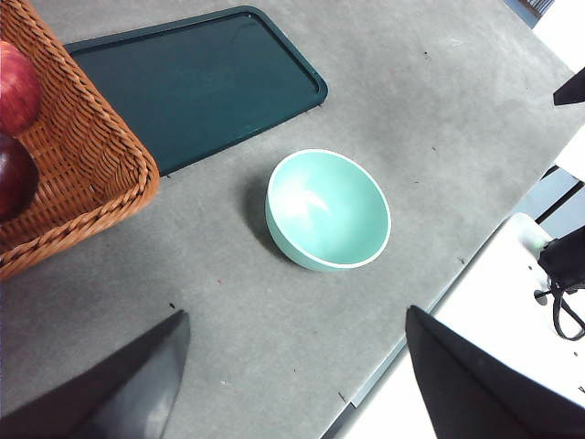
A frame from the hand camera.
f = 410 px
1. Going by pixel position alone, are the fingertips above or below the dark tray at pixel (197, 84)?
In the photo, the fingertips are below the dark tray at pixel (197, 84).
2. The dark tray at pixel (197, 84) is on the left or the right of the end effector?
With the gripper as reference, the dark tray at pixel (197, 84) sits to the left.
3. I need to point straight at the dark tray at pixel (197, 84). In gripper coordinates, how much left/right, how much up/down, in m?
The sideways and vertical offset from the gripper's axis to the dark tray at pixel (197, 84) is 0.110 meters left and 0.051 meters up.
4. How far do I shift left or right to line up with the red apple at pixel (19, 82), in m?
Taken left-right from the claw, the red apple at pixel (19, 82) is located 0.200 meters left.
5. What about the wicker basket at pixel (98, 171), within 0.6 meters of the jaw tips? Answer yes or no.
yes
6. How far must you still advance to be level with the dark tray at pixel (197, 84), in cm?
The axial distance from the jaws to the dark tray at pixel (197, 84) is 36.4 centimeters.
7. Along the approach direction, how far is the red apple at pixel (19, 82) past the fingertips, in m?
Moving straight along its axis, the tool tip reaches the level of the red apple at pixel (19, 82) after 0.206 meters.
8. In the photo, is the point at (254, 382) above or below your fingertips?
The point at (254, 382) appears below the fingertips in the photo.
